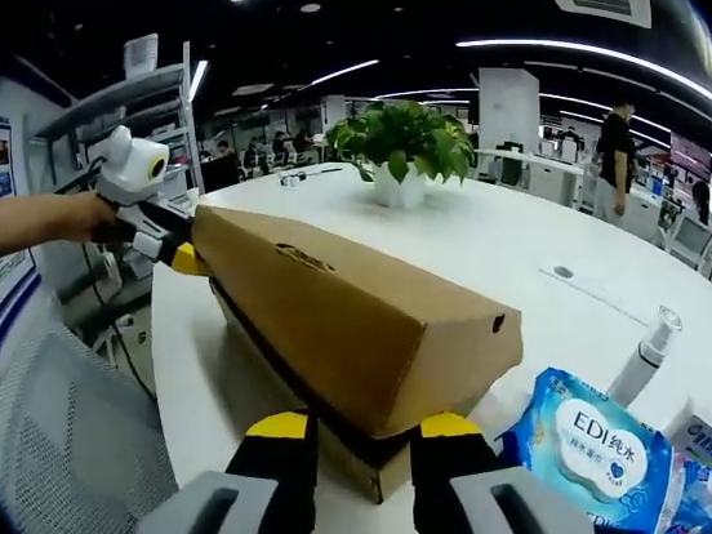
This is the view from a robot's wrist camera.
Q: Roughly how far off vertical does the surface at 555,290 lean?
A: 90°.
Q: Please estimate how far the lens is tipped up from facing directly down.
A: 61°.
